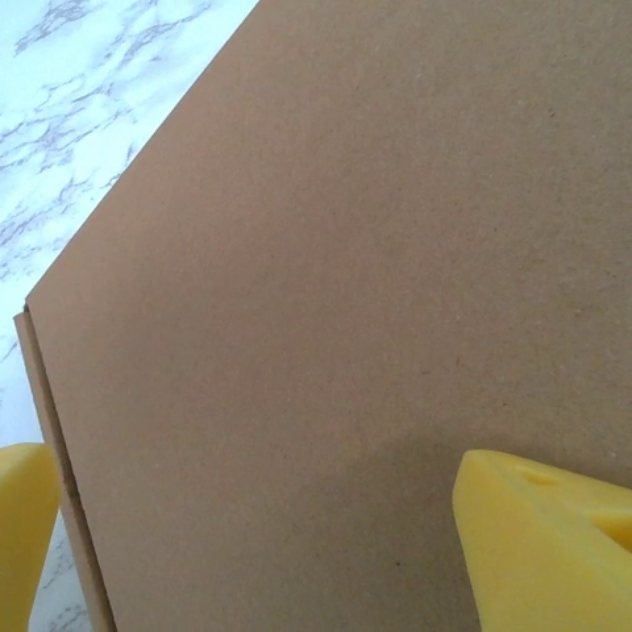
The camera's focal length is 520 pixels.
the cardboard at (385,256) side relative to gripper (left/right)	right
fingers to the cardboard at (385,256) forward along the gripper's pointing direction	3.6 cm
